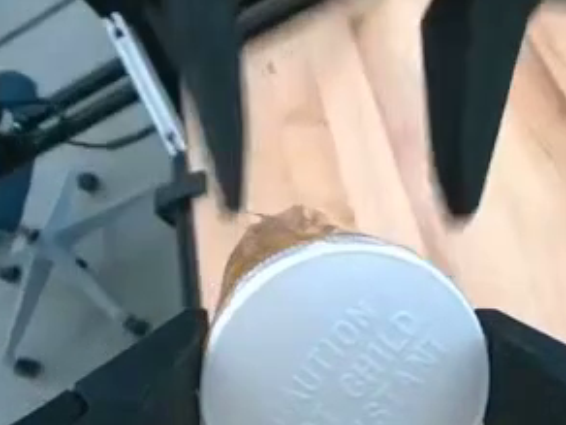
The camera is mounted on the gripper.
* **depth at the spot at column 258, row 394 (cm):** 8.9
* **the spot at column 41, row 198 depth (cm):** 198.8
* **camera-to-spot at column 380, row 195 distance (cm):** 51.6
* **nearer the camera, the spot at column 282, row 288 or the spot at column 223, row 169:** spot at column 282, row 288
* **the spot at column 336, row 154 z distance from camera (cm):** 56.0
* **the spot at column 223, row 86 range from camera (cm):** 12.6
